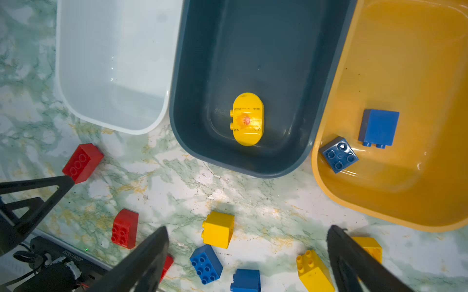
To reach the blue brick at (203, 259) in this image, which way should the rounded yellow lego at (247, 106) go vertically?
down
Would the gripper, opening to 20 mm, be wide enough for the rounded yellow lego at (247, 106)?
nope
